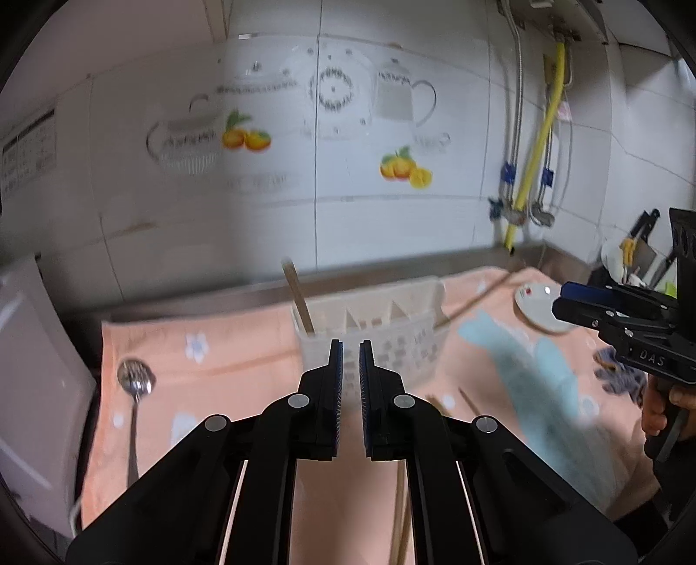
### What's the z-distance of the point at 394,402 from the camera in centimetres? Round it. Spell it out.
eight centimetres

### Out of the point at 359,279 and the point at 169,185, which is closer in?
the point at 169,185

### Now find how far the point at 326,221 is from the point at 318,463. [centimetres] Round it. Spell it out.
thirty-two centimetres

### Measure the point at 394,402 to the point at 172,418, straight line. [centimetres] Round it. Spell it out.
thirty-five centimetres

### which is nearer, the point at 318,463 or the point at 525,412
the point at 318,463

### Work out how far the point at 326,221 is from the camera's viewpoint. [centimetres] Round it. Spell it out.
thirty-nine centimetres

### Is the point at 172,418 less than 56 centimetres from the camera?
yes

### So how far is the point at 525,412 from the point at 359,279 in centimetres? Round it. Spell it out.
thirty-four centimetres

